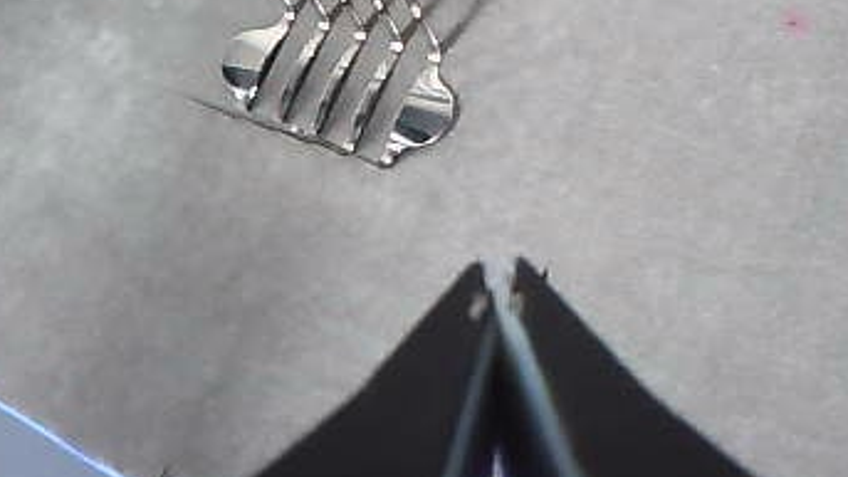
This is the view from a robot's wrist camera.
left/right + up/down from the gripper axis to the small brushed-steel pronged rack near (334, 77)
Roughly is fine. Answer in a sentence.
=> Shift 7 centimeters to the left and 10 centimeters down.
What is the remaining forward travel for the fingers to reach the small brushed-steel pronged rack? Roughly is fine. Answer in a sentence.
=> The small brushed-steel pronged rack is 34 centimeters ahead.
